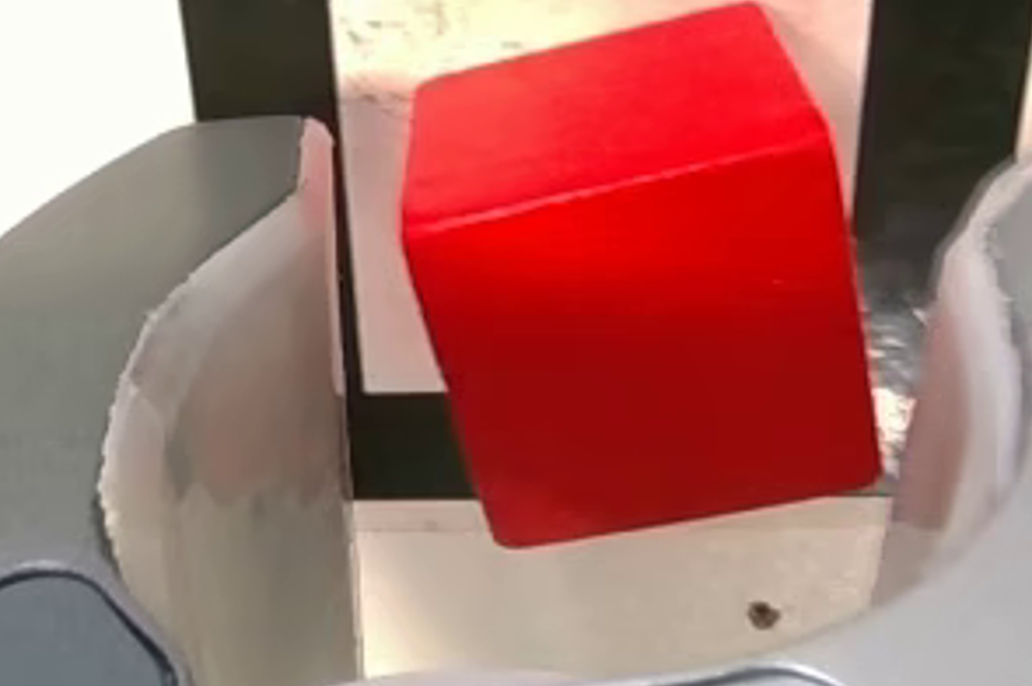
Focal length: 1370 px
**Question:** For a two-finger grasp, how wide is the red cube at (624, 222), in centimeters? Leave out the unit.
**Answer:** 4.0

